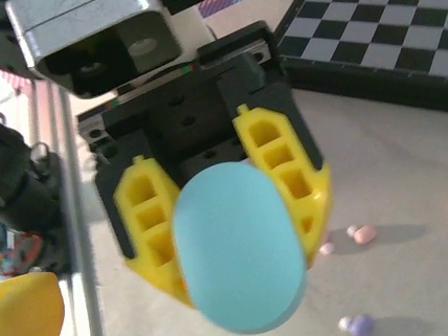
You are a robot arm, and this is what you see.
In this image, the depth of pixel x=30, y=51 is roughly 115 millimeters.
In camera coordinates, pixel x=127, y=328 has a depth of 433 millimeters.
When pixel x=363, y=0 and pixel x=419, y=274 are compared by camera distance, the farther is pixel x=363, y=0.
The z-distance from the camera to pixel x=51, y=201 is 543 millimeters.
